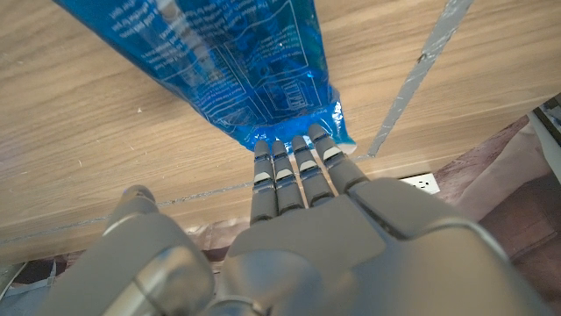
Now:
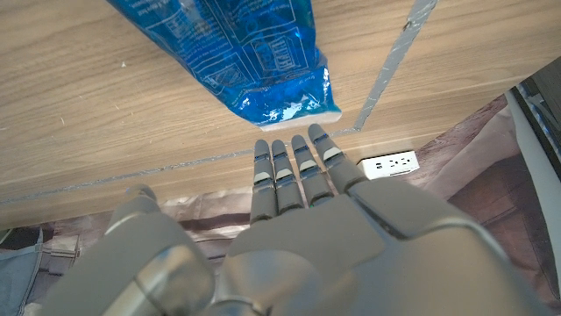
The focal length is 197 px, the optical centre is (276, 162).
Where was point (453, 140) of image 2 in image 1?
[474, 159]
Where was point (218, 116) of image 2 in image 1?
[230, 150]
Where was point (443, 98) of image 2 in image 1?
[462, 122]
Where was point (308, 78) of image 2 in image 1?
[320, 112]
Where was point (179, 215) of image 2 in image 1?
hidden
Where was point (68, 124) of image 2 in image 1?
[85, 165]
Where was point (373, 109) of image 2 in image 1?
[388, 136]
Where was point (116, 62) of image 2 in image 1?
[132, 109]
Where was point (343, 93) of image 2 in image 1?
[356, 123]
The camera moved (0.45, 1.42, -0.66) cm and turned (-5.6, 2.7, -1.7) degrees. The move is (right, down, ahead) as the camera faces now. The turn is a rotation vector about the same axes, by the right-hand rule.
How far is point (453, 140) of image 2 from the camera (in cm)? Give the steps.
In image 1: (474, 159)
Lens distortion: small
Corrected for the turn = (474, 159) rotated by (5.6, -2.7, 1.7) degrees = (457, 146)
Parallax in y = 146 - 140 = 6 px, too small to triangulate
Estimated depth ≈ 52.7 cm
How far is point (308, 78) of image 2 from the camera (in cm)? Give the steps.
In image 1: (320, 112)
Lens distortion: small, but non-square pixels can throw off triangulation
Estimated depth ≈ 18.8 cm
